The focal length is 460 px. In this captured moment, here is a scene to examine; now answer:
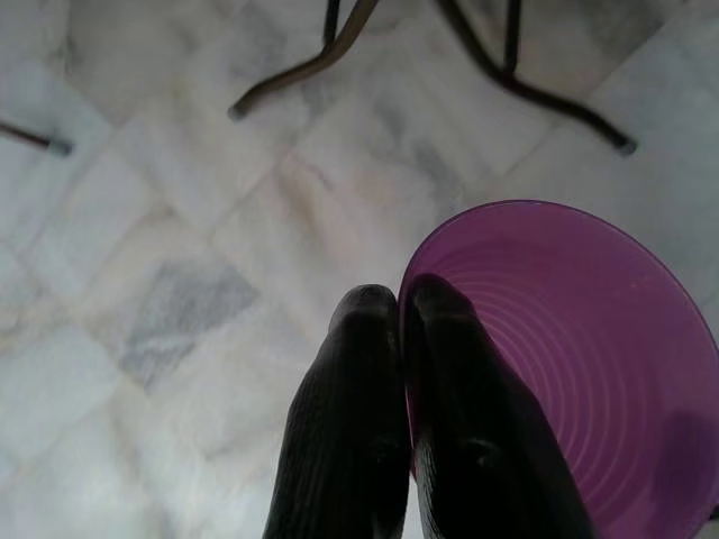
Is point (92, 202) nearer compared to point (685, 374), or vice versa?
point (685, 374)

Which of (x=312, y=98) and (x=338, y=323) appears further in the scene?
(x=312, y=98)

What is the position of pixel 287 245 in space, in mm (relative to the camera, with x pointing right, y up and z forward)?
(-128, 42, 754)

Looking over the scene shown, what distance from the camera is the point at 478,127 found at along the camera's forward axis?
0.763m

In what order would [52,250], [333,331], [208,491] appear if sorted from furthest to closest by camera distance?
1. [52,250]
2. [208,491]
3. [333,331]

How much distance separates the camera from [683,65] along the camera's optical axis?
80.4 cm

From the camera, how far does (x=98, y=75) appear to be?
87.2cm

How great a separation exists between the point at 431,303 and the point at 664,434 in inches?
3.03

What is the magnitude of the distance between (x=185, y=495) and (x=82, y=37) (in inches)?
34.49

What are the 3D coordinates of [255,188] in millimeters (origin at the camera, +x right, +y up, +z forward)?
(-188, 143, 788)

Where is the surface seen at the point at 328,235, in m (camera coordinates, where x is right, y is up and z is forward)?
(-0.059, 0.058, 0.745)

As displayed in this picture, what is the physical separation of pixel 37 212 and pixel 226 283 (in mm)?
415

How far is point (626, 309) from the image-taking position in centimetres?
12.4

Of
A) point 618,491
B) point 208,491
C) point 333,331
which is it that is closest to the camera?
point 333,331

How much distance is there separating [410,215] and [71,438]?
2.248 ft

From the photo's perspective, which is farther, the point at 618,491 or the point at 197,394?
the point at 197,394

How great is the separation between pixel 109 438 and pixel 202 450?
0.173 metres

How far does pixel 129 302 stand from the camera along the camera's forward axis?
78.9 cm

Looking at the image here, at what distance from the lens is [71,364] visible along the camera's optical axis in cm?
79.1

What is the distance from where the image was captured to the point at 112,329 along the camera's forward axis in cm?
78.6

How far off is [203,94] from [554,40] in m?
0.644

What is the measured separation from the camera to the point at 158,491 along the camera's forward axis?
2.379 ft

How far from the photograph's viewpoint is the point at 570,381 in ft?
0.430
